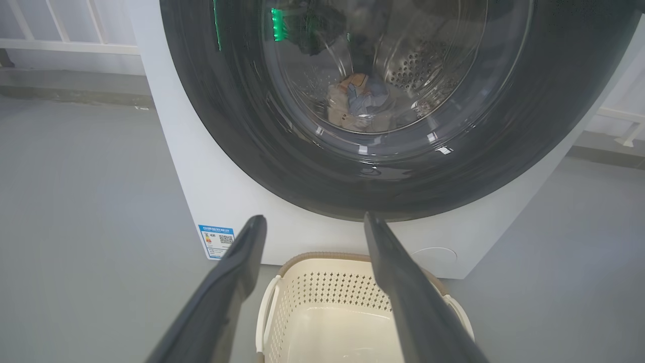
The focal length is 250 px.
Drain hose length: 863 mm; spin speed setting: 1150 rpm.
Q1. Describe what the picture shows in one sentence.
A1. A gripper with two dark fingers is held above a cream perforated basket on a grey floor, in front of a white front-loading washing machine with some fabric inside.

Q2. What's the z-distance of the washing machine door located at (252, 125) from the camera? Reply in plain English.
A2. I'd estimate 30.6 cm.

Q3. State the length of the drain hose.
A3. The drain hose is 863 mm long.

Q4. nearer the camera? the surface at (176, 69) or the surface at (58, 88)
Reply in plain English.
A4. The surface at (176, 69) is closer.

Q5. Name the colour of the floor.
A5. Grey

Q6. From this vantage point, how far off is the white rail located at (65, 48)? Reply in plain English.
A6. About 77.7 cm from the camera.

